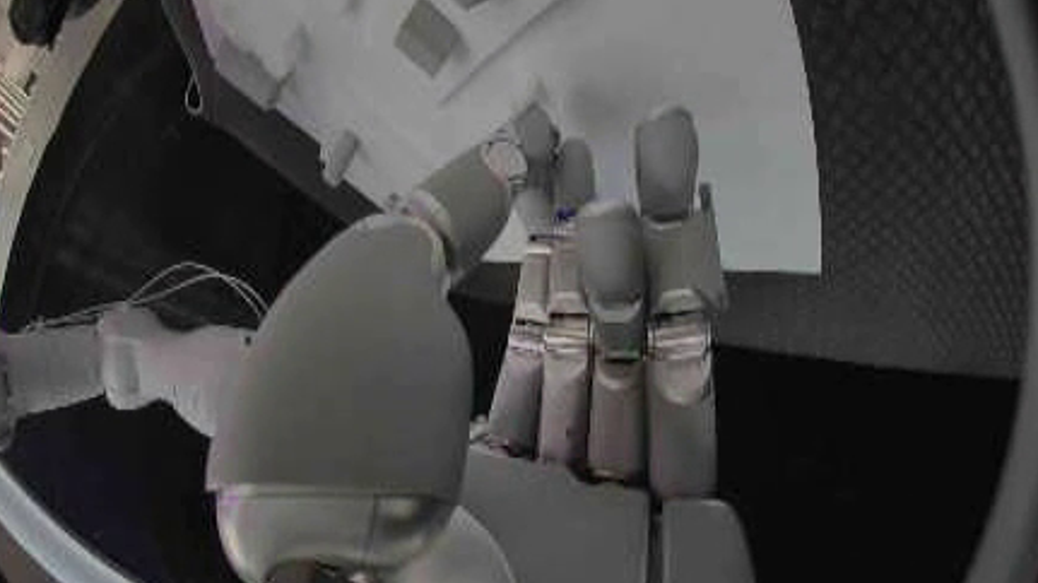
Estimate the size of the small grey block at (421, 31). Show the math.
Real size ≈ 2.1 cm
Endpoints: (404, 18), (450, 54)
Size in the image = √((450 − 404)² + (54 − 18)²) = 58 px
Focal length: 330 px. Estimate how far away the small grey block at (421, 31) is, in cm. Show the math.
Depth = focal length × real size ÷ size in the image = 330 × 2.1 ÷ 58 = 11.9 cm
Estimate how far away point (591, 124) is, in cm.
14.1
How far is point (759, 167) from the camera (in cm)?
10.3
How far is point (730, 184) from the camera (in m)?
0.120
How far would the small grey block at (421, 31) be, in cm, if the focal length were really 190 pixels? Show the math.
Depth = focal length × real size ÷ size in the image = 190 × 2.1 ÷ 58 = 6.9 cm
